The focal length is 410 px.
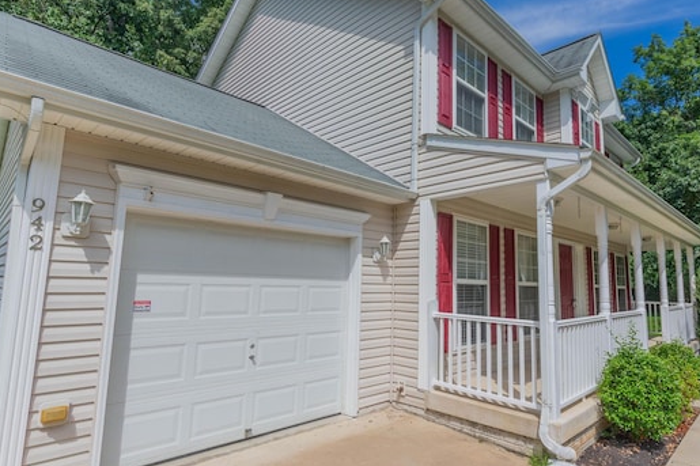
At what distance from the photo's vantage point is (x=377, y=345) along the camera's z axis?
17.7ft

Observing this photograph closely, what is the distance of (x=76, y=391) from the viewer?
324 centimetres

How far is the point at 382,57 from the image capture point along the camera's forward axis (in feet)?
20.8

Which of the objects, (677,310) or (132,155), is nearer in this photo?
(132,155)

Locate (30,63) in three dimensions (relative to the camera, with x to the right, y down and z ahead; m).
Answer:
(-2.57, -1.37, 3.52)

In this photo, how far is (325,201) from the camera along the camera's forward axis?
5.02 metres

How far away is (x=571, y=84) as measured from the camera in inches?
324

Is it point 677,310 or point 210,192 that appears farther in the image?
point 677,310

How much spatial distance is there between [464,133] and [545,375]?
3.79m

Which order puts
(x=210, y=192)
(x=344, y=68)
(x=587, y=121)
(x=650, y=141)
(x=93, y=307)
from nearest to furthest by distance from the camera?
(x=93, y=307) → (x=210, y=192) → (x=344, y=68) → (x=587, y=121) → (x=650, y=141)

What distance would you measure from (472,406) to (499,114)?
508 centimetres

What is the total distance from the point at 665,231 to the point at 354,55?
7.03m

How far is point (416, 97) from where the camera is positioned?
568cm

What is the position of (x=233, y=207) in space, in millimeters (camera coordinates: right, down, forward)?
(-1160, -258, 4214)

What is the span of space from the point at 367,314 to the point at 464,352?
5.44 feet

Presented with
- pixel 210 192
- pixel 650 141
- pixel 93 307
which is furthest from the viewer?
pixel 650 141

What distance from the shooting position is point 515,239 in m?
7.36

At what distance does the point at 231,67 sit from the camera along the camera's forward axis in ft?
34.4

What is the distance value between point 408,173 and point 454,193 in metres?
0.82

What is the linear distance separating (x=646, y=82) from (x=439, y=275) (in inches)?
852

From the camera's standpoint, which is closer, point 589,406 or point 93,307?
point 93,307

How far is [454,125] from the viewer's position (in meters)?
6.07

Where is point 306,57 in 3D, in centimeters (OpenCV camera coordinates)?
(-80, -334, 790)
